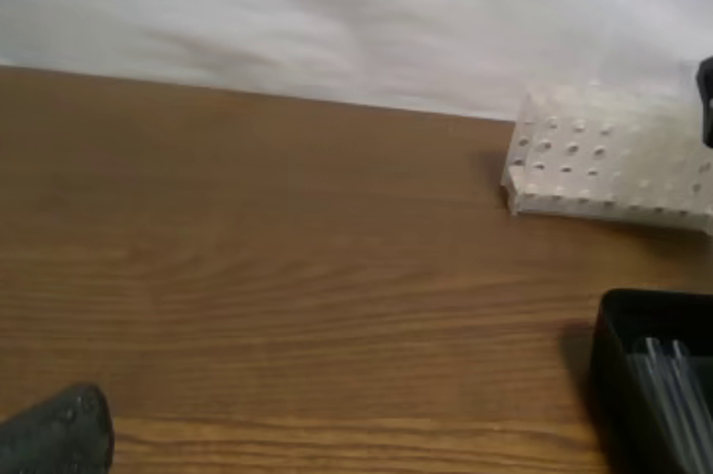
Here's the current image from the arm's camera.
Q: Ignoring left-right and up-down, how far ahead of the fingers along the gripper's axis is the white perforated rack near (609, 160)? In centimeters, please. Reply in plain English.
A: The white perforated rack near (609, 160): 38.7cm.
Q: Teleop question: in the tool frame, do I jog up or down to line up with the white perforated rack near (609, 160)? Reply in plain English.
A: Move down.
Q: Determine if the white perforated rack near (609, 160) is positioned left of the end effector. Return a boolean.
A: False
